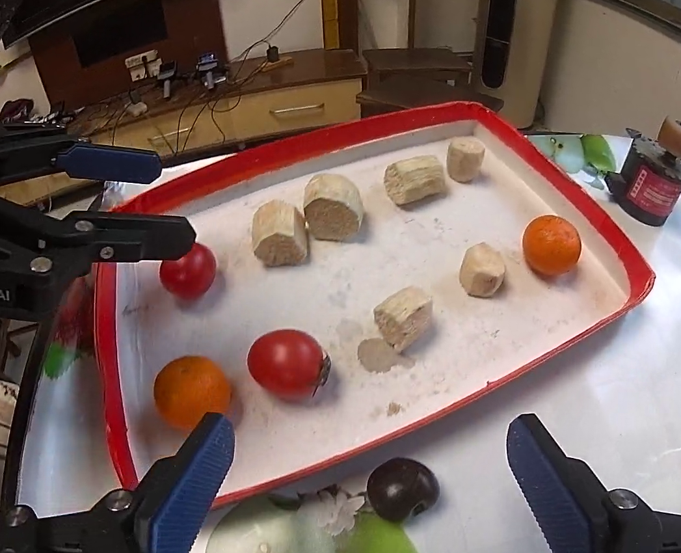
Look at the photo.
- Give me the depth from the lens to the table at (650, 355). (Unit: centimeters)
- About 18.4 cm.
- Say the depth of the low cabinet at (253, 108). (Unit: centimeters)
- About 160.6 cm.
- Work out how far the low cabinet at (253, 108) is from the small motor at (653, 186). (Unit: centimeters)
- About 163.7 cm.
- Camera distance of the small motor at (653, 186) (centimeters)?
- About 23.9 cm.
